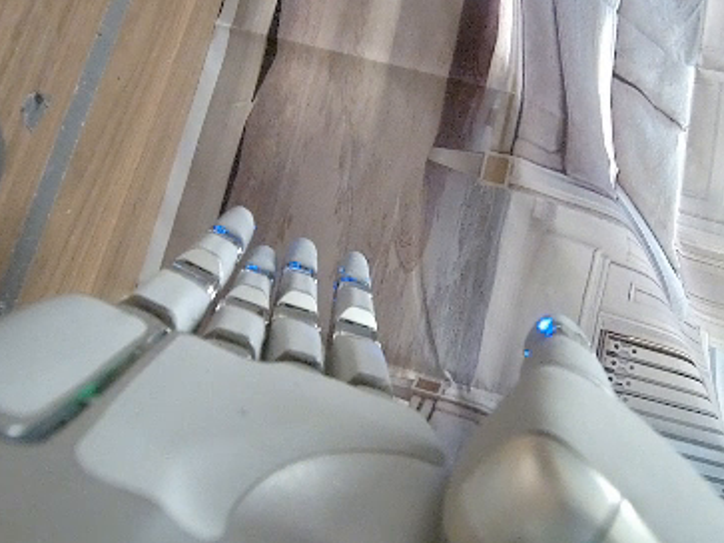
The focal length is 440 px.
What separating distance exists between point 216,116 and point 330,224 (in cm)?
13.6

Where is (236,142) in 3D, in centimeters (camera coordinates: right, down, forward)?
(-11.0, -10.5, 39.3)

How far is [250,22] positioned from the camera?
409 mm

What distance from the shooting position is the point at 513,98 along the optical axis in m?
0.388

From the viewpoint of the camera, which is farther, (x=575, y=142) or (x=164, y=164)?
(x=575, y=142)

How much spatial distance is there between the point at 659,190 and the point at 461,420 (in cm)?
37.6

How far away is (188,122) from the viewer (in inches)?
15.51

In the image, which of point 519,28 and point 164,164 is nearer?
point 164,164

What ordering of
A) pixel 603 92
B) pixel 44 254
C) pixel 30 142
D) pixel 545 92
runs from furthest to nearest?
pixel 603 92 → pixel 545 92 → pixel 44 254 → pixel 30 142

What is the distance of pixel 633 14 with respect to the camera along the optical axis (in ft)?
1.847

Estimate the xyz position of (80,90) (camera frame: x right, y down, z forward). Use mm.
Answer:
(-139, -83, 225)

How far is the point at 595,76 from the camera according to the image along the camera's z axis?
1.568 feet

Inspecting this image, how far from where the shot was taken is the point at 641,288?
0.397 meters

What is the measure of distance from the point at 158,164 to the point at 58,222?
0.129 meters

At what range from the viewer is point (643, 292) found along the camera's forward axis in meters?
0.397

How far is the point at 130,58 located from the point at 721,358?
68.3 cm

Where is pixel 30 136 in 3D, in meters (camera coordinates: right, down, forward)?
(-0.142, -0.054, 0.196)

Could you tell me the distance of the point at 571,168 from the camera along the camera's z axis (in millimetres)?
394

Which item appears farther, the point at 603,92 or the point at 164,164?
the point at 603,92

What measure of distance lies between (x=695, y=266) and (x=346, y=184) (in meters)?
0.468

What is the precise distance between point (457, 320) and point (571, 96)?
23.0cm

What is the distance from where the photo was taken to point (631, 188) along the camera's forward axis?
1.621 ft

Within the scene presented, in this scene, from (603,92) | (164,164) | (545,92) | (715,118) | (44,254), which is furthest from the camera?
(715,118)
